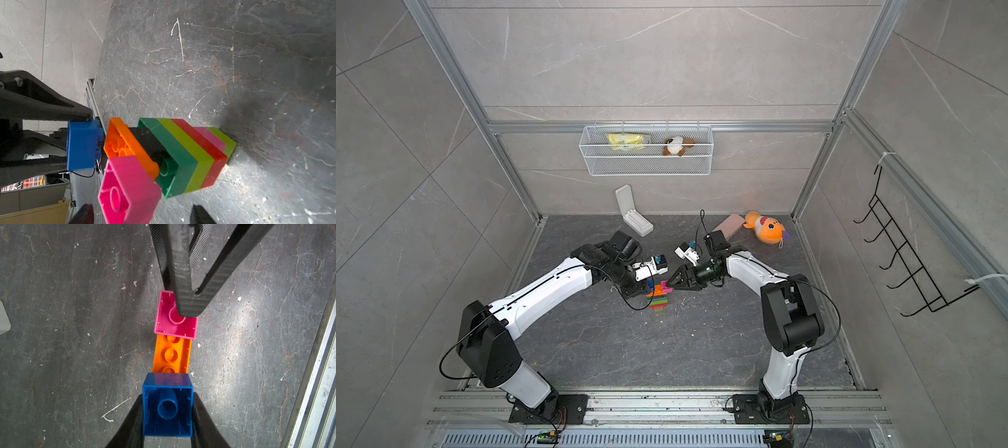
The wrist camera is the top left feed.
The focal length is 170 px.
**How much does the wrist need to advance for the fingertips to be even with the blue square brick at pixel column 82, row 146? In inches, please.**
1.6 inches or so.

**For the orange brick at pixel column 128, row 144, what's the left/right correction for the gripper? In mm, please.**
Best guess: 13 millimetres to the left.

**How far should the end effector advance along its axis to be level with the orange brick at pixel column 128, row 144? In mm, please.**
Approximately 38 millimetres.

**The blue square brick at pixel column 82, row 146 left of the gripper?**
Yep

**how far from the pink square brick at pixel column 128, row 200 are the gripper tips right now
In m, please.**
Estimated at 0.020 metres.

